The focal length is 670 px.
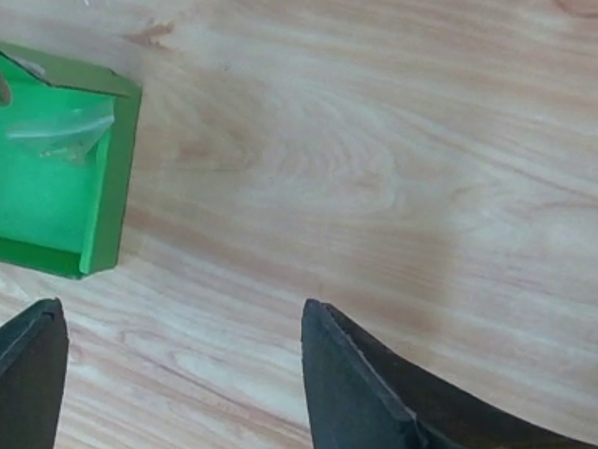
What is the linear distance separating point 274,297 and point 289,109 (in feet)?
0.249

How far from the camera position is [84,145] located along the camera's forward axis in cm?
28.6

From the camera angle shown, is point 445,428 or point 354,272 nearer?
point 445,428

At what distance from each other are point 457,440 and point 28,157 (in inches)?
10.40

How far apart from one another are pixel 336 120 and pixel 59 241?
0.436ft

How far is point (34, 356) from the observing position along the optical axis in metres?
0.113

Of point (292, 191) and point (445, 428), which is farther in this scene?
point (292, 191)

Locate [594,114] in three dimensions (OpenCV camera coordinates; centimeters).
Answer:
(10.0, -3.8, 25.1)

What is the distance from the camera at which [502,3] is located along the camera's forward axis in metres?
0.255

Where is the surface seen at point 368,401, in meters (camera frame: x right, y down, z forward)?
(0.009, 0.024, 0.094)

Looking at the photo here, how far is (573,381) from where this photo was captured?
255 mm

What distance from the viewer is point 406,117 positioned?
26.2 centimetres

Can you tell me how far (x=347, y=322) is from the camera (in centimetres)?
12.8

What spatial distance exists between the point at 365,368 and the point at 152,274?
196mm

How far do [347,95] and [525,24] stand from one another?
66 mm

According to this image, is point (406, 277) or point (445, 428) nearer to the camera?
point (445, 428)

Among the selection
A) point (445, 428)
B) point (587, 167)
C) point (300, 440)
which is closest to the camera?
point (445, 428)

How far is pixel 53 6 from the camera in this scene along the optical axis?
288mm

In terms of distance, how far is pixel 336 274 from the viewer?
26.9 cm

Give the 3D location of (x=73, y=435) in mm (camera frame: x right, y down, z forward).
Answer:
(-104, 98, 293)

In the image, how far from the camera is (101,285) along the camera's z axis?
0.945ft

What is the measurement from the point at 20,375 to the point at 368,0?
20.7 cm

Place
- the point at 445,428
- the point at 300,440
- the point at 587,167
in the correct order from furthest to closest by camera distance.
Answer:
the point at 300,440 → the point at 587,167 → the point at 445,428
